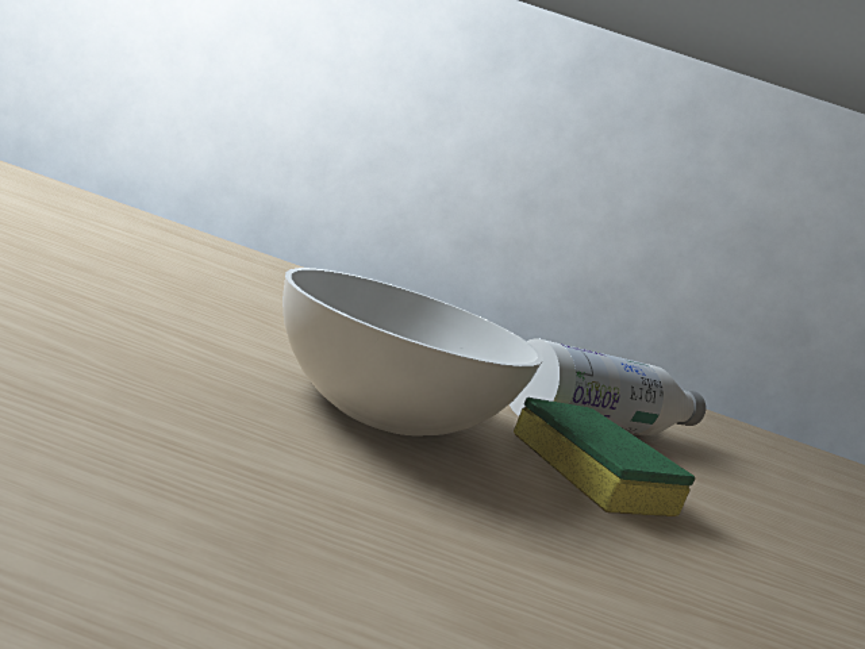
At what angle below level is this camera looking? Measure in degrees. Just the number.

11

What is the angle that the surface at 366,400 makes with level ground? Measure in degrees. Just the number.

51

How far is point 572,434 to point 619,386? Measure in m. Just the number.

0.108

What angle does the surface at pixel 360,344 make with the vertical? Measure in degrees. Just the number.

10

